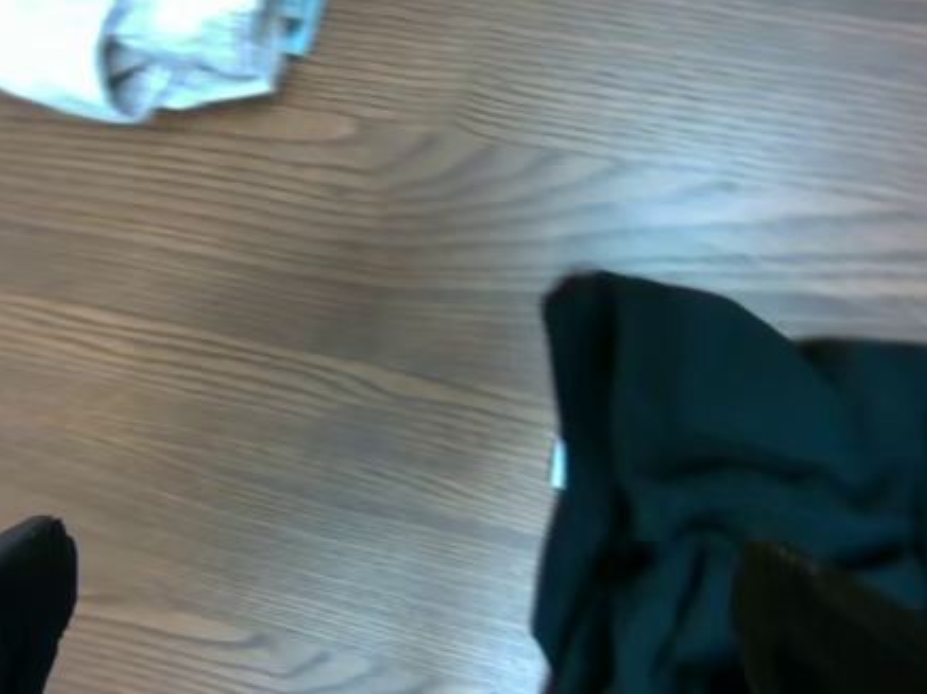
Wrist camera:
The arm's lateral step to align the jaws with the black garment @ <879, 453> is 209 mm to the right.
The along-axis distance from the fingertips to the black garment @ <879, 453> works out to 174 mm.
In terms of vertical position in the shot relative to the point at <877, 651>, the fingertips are further up.
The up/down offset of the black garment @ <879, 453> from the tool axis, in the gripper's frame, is 116 mm down.
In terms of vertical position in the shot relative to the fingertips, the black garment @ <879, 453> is further up.
